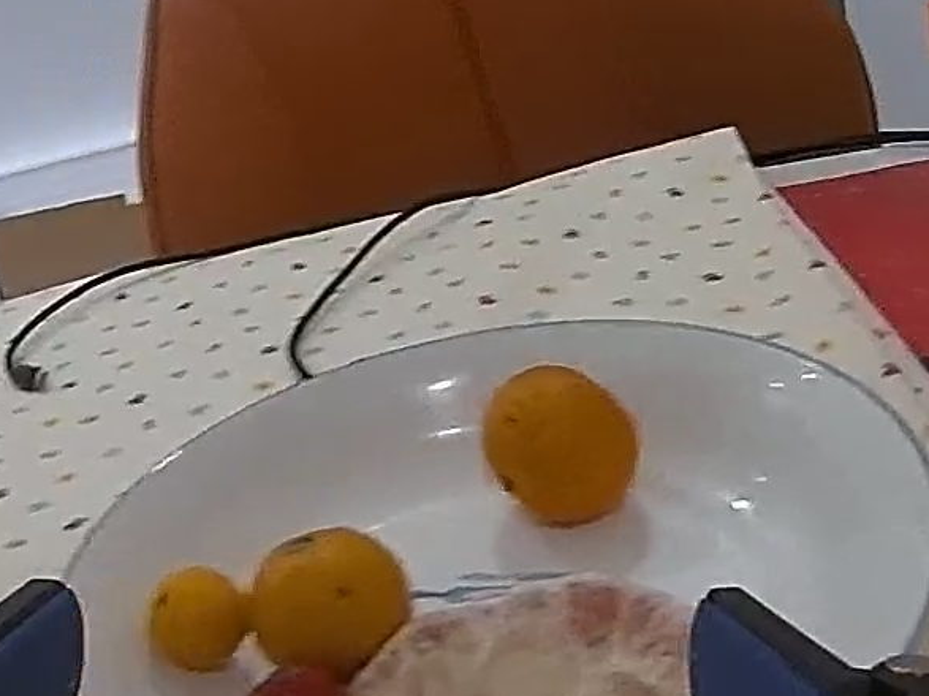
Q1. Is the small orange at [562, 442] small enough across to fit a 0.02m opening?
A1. No.

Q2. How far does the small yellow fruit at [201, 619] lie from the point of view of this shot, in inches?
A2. Approximately 10.8in.

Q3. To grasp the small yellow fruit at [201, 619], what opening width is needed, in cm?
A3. Approximately 2.5cm.

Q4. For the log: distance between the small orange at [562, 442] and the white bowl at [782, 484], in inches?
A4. Approximately 2.3in.

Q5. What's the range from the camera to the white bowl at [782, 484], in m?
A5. Approximately 0.285m.

